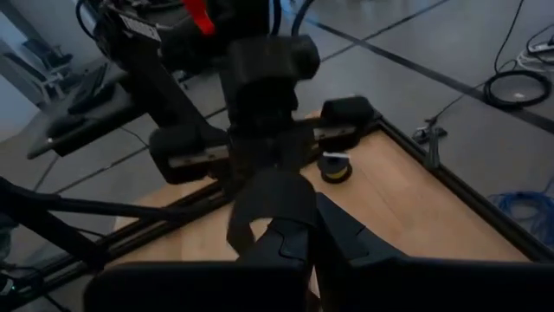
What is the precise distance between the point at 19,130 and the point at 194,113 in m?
5.102

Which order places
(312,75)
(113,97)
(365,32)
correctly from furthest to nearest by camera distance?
1. (365,32)
2. (113,97)
3. (312,75)

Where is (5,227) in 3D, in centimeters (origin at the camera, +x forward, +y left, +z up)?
(141.9, 139.7, -35.9)

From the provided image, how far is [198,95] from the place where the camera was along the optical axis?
3.182 meters

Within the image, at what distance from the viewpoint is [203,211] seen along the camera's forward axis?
65.5 cm

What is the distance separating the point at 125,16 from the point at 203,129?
0.801ft

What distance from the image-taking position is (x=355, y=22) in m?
3.224

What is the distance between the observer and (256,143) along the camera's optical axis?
0.225 m

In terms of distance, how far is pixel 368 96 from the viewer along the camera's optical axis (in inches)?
81.45

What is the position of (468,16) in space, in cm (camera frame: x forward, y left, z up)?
(239.3, -162.7, 121.3)

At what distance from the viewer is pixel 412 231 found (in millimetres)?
456

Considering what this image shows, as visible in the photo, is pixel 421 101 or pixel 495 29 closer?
pixel 421 101

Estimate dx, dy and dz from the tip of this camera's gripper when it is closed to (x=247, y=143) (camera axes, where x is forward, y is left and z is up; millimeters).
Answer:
(114, 36, 29)

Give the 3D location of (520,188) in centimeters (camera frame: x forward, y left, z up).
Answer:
(117.3, -101.7, -13.3)

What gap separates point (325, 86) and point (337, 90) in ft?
0.520

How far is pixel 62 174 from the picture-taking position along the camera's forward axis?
2.967 metres

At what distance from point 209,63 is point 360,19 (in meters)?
3.451

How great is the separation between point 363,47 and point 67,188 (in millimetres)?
3164

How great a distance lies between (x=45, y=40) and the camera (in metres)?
4.269

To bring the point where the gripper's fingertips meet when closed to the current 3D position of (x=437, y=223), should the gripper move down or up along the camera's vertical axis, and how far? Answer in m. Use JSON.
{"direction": "down", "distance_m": 0.089}

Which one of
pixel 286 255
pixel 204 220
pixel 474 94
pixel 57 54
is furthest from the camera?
pixel 57 54

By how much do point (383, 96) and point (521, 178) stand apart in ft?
3.289

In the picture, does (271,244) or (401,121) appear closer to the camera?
(271,244)

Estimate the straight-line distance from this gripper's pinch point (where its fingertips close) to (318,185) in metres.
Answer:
0.499

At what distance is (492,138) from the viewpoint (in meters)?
1.405

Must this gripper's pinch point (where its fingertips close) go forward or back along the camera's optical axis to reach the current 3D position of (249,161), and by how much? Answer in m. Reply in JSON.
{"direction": "forward", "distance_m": 0.116}

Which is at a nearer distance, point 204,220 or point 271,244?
point 271,244
